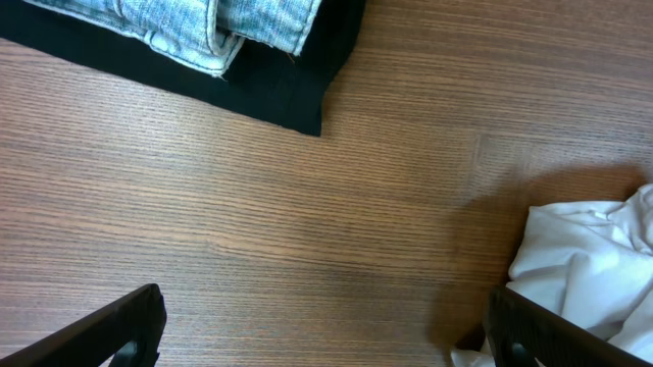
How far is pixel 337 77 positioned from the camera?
0.20 metres

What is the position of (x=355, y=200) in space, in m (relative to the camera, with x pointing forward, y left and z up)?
(0.214, -0.018, -0.010)

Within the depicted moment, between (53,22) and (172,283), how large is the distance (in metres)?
0.16

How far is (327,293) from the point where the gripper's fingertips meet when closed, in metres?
0.13

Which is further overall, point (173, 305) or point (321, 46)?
point (173, 305)

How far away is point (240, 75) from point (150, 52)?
50 millimetres

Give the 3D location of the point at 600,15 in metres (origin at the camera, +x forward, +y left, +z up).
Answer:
(0.212, -0.177, 0.109)

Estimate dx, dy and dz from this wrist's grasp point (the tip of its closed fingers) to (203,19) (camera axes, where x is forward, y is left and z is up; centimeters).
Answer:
(2.8, 4.5, 9.6)

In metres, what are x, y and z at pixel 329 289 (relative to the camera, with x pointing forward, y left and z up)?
(0.220, -0.001, -0.070)

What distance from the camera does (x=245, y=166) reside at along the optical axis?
0.20 m

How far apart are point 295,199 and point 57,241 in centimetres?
14.8

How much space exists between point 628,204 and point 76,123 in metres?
0.35

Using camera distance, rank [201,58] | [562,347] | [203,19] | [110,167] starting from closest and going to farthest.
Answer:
[562,347] → [203,19] → [201,58] → [110,167]

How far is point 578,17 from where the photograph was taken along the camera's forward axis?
211 millimetres

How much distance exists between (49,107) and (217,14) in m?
0.14

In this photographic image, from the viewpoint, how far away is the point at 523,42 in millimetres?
210

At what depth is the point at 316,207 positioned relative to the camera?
0.21 metres

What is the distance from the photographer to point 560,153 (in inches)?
8.73

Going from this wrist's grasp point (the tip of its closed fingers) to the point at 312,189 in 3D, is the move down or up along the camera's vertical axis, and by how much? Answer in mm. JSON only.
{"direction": "up", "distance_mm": 31}

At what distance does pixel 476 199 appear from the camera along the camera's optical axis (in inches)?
8.69

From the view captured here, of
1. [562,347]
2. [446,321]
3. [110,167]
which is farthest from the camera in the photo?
[446,321]

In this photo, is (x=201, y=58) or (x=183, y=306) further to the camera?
(x=183, y=306)

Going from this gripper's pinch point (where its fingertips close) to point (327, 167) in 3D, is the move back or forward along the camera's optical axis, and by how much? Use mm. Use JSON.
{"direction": "forward", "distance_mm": 114}

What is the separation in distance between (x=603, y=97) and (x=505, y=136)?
0.07 metres

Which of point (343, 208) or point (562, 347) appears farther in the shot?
point (343, 208)

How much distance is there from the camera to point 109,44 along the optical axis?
172 millimetres

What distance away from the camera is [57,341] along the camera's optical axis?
6.2 centimetres
